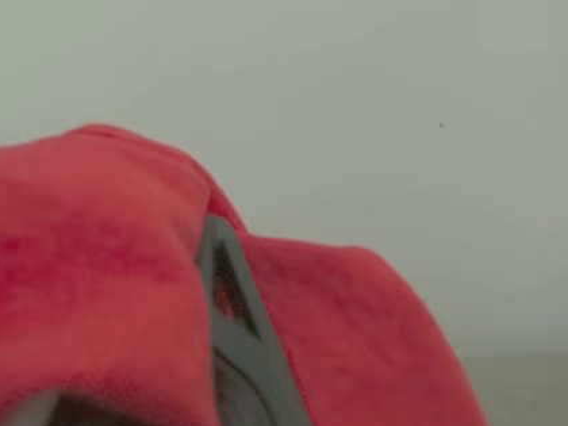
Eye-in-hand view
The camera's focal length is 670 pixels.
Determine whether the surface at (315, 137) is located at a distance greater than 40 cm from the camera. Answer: Yep
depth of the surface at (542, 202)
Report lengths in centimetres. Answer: 93.6 cm
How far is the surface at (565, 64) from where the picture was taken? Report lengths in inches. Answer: 35.0 in
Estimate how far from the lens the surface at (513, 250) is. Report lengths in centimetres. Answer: 94.1 cm
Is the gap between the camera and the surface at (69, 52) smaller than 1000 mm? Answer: Yep
